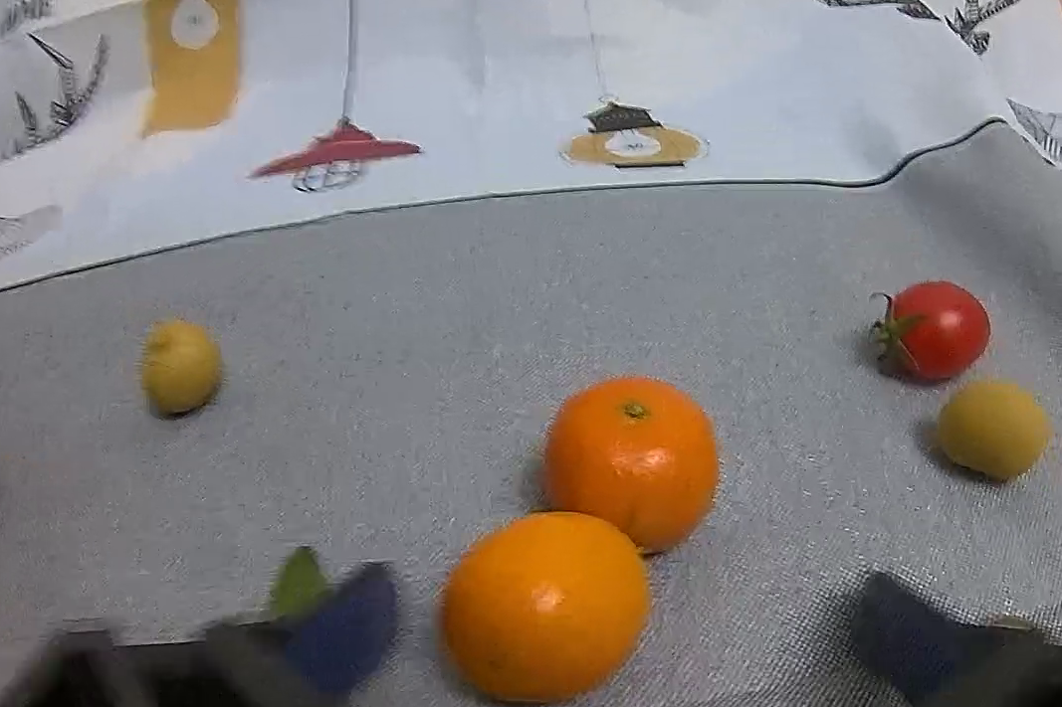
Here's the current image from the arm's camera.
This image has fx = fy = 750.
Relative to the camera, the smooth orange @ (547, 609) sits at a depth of 12.2 centimetres.
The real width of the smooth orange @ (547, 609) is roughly 3.8 centimetres.
